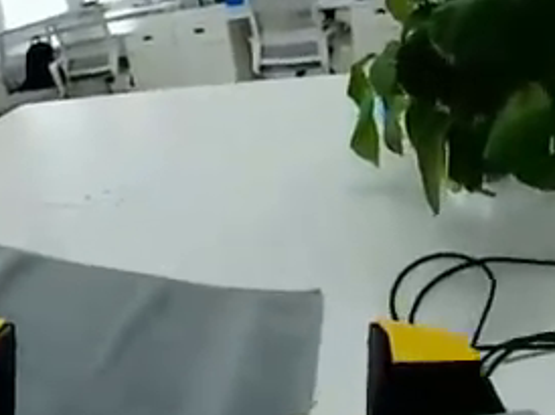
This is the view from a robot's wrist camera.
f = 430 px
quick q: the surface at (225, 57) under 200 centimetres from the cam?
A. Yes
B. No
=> B
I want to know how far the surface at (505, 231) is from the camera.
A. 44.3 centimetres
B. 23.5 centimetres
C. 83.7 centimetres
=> A
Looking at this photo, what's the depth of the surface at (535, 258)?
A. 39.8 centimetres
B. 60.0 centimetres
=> A
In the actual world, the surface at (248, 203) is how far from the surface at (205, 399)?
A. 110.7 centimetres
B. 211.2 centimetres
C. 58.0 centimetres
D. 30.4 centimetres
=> D
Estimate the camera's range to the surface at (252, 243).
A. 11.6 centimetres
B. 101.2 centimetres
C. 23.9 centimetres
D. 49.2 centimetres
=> D
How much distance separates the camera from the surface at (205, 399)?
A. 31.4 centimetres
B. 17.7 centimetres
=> A
